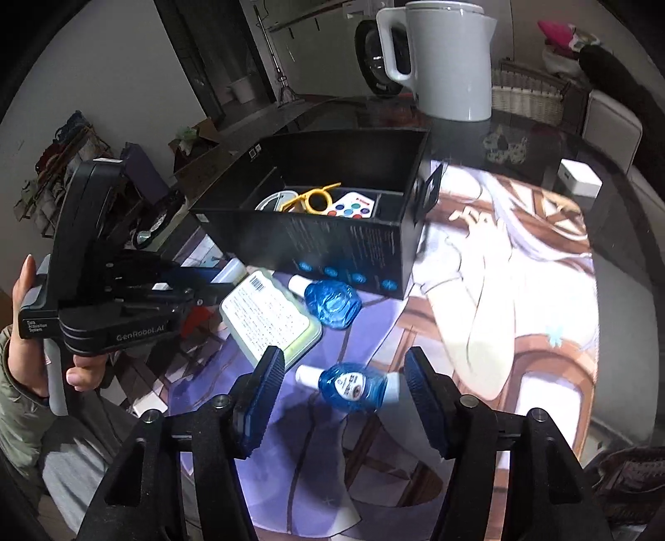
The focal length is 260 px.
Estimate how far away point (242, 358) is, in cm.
17.7
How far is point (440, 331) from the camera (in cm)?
15.7
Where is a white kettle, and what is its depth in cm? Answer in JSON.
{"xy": [442, 79], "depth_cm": 28.1}
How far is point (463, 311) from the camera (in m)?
0.16
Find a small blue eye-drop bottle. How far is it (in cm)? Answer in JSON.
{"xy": [331, 301], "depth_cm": 17.5}
